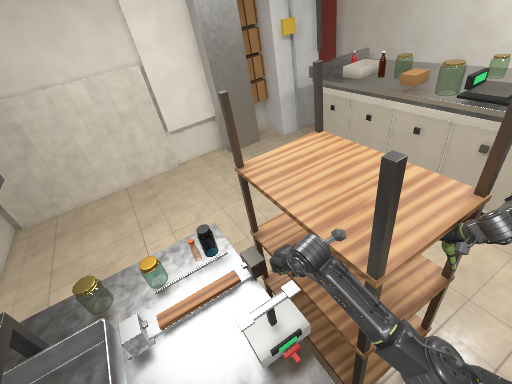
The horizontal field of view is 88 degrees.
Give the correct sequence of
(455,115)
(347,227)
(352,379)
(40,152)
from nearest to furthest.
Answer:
(347,227) < (352,379) < (455,115) < (40,152)

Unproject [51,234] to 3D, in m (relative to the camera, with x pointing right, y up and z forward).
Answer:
(-2.472, -0.514, 3.174)

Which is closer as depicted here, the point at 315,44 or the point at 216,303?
the point at 216,303

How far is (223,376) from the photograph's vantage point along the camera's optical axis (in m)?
0.86

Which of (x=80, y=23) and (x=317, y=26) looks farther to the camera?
(x=317, y=26)

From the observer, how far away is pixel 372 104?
276.9cm

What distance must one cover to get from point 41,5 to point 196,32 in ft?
5.12

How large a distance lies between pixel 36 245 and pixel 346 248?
3672mm

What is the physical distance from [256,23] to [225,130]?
5.052 feet

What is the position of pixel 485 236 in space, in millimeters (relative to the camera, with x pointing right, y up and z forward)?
(577, -112, 660)

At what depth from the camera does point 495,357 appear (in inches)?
59.08

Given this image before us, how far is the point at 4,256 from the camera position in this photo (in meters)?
2.93

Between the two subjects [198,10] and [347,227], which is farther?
[198,10]

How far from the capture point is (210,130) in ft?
13.61

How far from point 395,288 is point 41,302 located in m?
2.88

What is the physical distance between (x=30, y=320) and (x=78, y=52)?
115.95 inches

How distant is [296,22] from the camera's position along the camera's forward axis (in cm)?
358.4

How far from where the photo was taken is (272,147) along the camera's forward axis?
159.65 inches

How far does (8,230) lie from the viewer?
3232 millimetres

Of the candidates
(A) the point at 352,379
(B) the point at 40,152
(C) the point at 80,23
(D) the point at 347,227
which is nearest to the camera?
(D) the point at 347,227

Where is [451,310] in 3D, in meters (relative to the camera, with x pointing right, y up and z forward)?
(1.296, -0.786, 1.741)

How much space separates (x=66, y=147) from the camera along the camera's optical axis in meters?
3.21

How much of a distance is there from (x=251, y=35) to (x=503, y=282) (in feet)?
12.50
